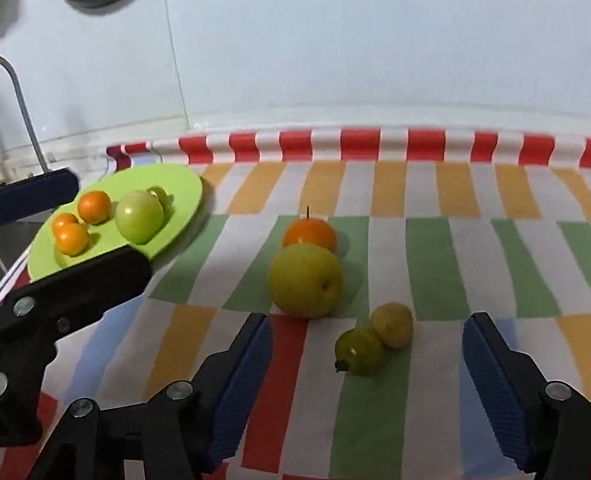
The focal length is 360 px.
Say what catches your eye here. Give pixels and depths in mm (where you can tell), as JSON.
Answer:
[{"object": "round lime-green plate", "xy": [186, 198], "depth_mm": 362}, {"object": "stemmed orange tangerine", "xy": [310, 235]}, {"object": "round yellow-green fruit", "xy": [305, 281], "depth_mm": 219}]

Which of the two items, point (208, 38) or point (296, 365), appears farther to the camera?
point (208, 38)

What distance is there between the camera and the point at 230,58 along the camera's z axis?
382mm

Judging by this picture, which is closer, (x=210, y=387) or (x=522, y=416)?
(x=522, y=416)

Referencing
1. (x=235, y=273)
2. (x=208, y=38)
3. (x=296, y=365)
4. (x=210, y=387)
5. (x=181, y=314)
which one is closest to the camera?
(x=210, y=387)

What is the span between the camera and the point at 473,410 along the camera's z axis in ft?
0.553

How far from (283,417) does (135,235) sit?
21.6cm

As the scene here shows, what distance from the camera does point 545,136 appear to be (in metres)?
0.327

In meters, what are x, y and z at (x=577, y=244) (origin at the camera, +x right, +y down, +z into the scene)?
(0.241, 0.007, 0.245)

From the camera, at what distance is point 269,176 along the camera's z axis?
1.325ft

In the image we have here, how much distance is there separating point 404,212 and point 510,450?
27.2 cm

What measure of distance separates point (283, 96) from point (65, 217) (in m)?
0.285

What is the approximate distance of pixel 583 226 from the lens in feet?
0.854

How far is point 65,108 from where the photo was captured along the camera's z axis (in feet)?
1.562

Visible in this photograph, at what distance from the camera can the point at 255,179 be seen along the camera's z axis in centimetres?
40.3

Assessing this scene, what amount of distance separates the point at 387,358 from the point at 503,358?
13.4 cm

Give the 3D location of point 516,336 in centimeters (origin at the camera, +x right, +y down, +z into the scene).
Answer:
(13.9, 6.6, 19.8)

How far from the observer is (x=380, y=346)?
20.0 cm
